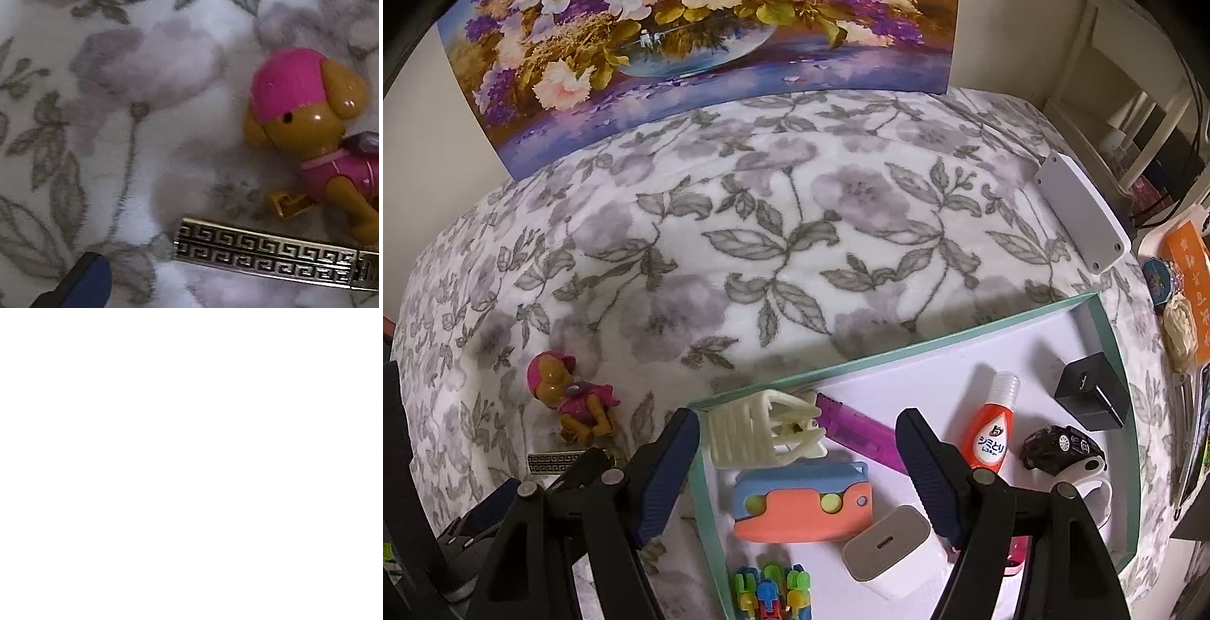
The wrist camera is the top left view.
Say whether the flat gold bar at (284,259) sits closer to the lens than pixel (282,164) does.
yes
Would you say pixel (32,12) is behind pixel (217,284), depth-wise, from the camera's view?
yes
Tell me if pixel (23,125) is farther away than the toy dog at (321,145).
yes
Along the viewing direction, how far away is pixel (83,191)? A rough figure will do. Use a full sentence.
Pixel (83,191) lies at roughly 140 millimetres from the camera.
What's the range from the camera to pixel (130,95)? A rough figure will do. Use a full sentence.
In camera coordinates, pixel (130,95) has a depth of 147 millimetres.
Estimate the real-world distance between the toy dog at (321,145) and the flat gold bar at (284,259). A rough figure will do. Use a full sentence.
The toy dog at (321,145) and the flat gold bar at (284,259) are 41 millimetres apart.
Range to pixel (25,206)? A rough figure will do. Use a full sentence.
The z-distance from the camera to pixel (25,206) is 140 millimetres.
Pixel (23,125) from pixel (25,206), distance? A rough figure will do. Tell me briefly.
Straight-line distance, pixel (23,125) to pixel (25,206): 36 millimetres.
